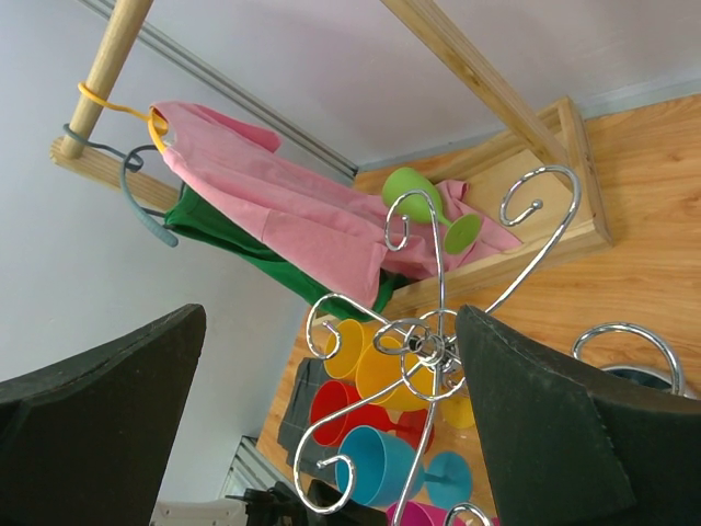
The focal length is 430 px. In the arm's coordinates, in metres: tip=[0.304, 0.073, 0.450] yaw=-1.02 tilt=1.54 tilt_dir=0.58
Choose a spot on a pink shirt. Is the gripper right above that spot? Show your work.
Pink shirt: at (324, 225)
Spot straight below the gripper: (694, 485)
Offset right in the picture ≈ -0.232 m
Offset up in the picture ≈ 0.316 m
Picture right, in the arm's axes = (cos(yaw), sin(yaw)) = (cos(-1.02), sin(-1.02)) = (0.523, -0.852)
Picture up, in the arm's axes = (-sin(yaw), cos(yaw)) = (0.852, 0.523)
Move = offset right × picture right + offset up × picture up = -0.232 × (0.523, -0.852) + 0.316 × (0.852, 0.523) = (0.148, 0.363) m
Target = tip + move = (0.304, 0.073) + (0.148, 0.363) = (0.452, 0.436) m
Length of the move = √(0.148² + 0.363²) = 0.392 m
Lined up (within 0.02 m)? 0.392 ≥ 0.02, so no
